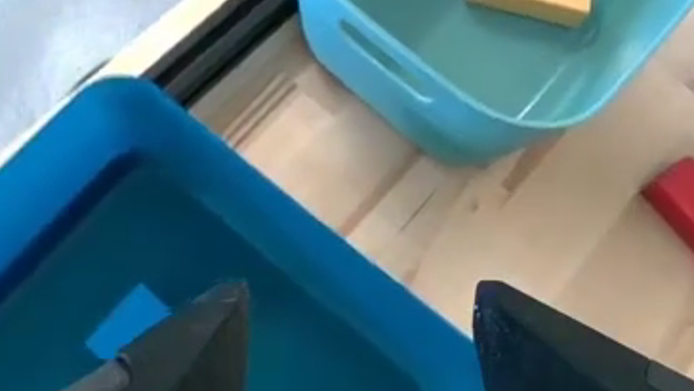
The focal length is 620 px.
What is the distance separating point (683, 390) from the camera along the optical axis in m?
0.070

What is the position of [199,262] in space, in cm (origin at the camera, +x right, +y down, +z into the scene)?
(-6.4, 2.9, 26.4)

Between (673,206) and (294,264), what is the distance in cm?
17.6

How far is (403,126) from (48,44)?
1108mm

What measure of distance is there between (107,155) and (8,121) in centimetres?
102.2

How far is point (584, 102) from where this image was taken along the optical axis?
276mm

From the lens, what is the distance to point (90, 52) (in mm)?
1182

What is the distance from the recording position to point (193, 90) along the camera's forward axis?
0.916 feet

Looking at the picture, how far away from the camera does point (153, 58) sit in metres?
0.276

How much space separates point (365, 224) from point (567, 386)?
20.4 cm

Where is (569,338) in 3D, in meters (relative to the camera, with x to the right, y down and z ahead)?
(0.030, 0.019, 0.084)

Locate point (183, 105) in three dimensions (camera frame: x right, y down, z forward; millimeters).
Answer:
(-76, -41, 284)

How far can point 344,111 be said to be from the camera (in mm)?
297

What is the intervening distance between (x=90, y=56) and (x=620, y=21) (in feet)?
3.554

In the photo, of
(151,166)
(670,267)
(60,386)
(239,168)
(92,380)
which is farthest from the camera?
(670,267)

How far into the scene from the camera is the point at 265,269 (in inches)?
10.51

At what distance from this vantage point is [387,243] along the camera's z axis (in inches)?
11.00

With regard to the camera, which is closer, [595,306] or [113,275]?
[113,275]

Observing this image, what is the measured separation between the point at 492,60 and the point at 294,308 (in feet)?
0.516

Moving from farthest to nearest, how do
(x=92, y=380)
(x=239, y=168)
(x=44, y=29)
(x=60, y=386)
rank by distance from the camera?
(x=44, y=29) > (x=60, y=386) > (x=239, y=168) > (x=92, y=380)

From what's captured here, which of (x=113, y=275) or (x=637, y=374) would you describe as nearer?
(x=637, y=374)

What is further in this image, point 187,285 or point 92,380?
point 187,285

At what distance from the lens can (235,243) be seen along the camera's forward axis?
26.9 cm
